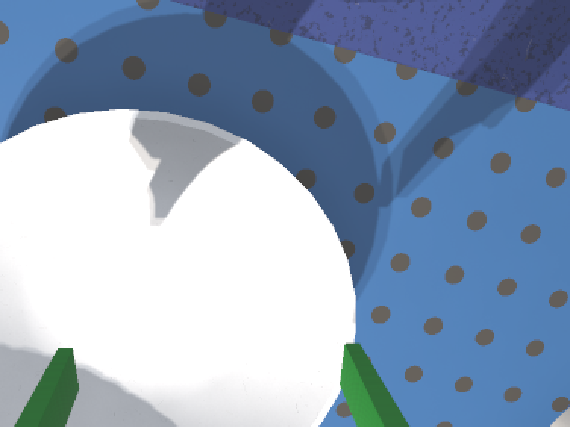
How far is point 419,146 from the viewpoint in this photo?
0.208m

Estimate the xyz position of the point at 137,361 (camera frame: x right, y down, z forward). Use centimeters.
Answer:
(-7.8, 7.8, 20.3)

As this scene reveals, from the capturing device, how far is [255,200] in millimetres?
176

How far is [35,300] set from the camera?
18.0cm

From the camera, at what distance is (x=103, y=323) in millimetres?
193

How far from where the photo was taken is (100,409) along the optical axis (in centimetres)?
19.6

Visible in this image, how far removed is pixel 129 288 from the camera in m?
0.192

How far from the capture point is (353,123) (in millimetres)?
198

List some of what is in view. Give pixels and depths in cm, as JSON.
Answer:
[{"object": "bowl", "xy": [144, 302], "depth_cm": 19.5}]

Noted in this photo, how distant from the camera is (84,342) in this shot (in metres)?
0.194

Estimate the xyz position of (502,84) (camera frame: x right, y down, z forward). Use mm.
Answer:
(99, -61, 209)
